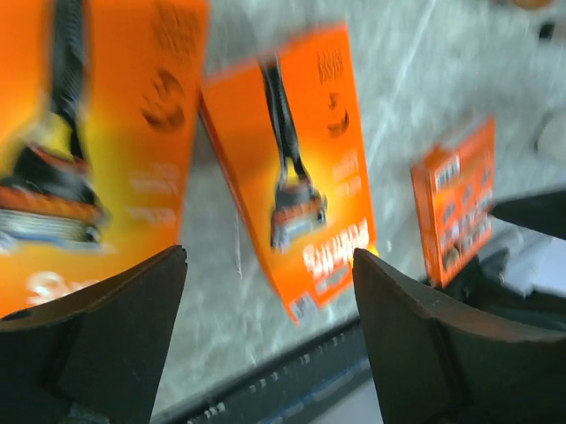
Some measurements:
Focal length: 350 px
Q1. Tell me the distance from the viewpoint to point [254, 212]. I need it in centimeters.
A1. 21.9

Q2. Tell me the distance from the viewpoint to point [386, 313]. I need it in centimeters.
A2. 10.2

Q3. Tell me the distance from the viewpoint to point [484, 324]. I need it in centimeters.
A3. 7.0

